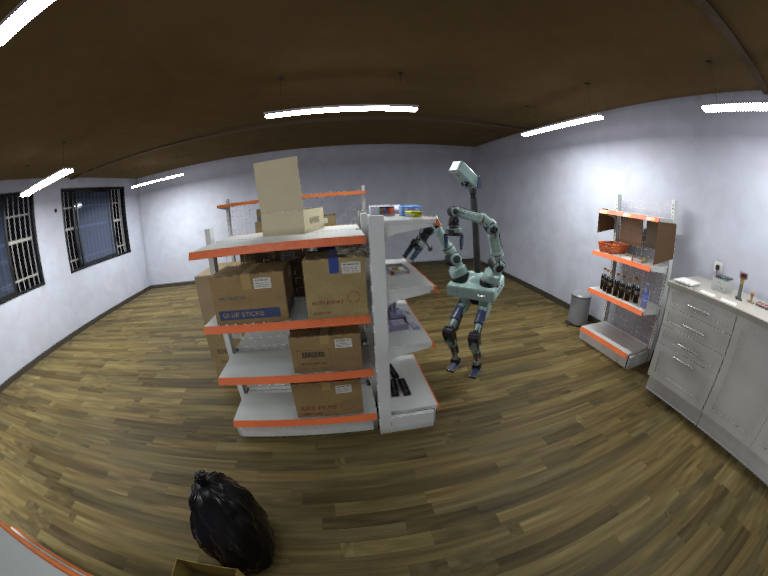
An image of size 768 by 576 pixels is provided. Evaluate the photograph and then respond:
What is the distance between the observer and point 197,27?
966 mm

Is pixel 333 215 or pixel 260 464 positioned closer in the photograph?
pixel 260 464

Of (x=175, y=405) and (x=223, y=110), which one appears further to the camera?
(x=223, y=110)

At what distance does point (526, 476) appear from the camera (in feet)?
4.239

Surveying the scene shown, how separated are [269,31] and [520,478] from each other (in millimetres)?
2830

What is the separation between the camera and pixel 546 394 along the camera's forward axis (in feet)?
6.400

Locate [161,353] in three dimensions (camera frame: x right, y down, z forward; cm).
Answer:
(-245.2, 72.2, 268.7)

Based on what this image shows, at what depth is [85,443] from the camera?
125.1 centimetres

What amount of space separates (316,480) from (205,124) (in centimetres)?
357.2

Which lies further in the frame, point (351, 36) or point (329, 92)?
point (329, 92)

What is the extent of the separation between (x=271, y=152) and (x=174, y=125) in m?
2.803

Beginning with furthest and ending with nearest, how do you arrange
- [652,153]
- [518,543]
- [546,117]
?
1. [546,117]
2. [652,153]
3. [518,543]

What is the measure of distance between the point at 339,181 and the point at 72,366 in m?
5.259

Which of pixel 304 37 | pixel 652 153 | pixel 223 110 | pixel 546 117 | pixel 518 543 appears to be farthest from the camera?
pixel 546 117

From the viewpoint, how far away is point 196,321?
3584 mm

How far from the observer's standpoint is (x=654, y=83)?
131.7 cm

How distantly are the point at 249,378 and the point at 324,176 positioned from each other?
4.670 meters

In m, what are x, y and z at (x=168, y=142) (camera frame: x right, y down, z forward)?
(-2.811, -1.898, 2.965)

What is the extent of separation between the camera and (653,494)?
892mm

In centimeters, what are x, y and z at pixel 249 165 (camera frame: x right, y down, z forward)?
(-256.1, -233.3, 510.3)

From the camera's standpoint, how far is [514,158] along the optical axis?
430.4cm

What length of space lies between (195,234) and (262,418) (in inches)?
201.09

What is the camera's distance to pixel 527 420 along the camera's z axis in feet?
5.654
